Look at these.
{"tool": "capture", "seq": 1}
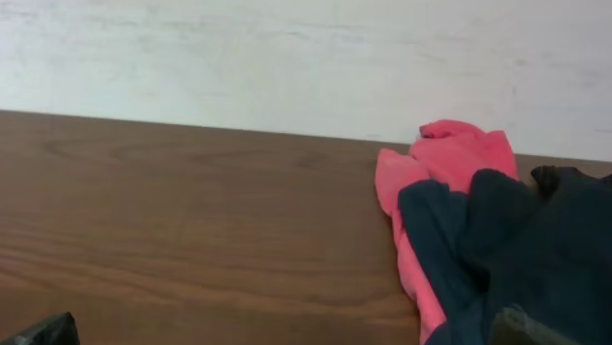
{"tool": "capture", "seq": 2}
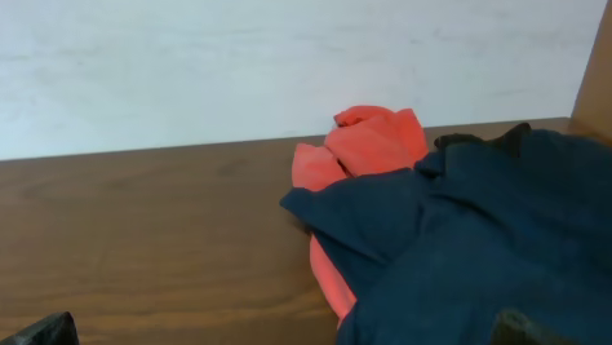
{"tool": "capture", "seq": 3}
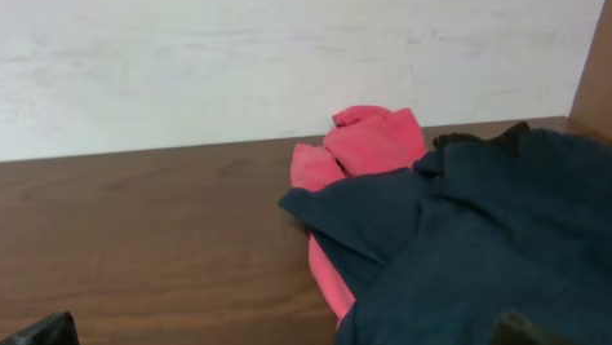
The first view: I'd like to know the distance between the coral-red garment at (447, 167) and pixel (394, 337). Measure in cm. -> 23.9 centimeters
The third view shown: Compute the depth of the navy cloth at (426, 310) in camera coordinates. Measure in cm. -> 28.1 centimeters
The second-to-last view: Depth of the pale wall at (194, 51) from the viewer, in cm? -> 54.6 centimeters
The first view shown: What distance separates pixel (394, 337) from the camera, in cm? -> 30.7 centimeters
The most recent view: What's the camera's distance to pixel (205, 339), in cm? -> 29.9 centimeters
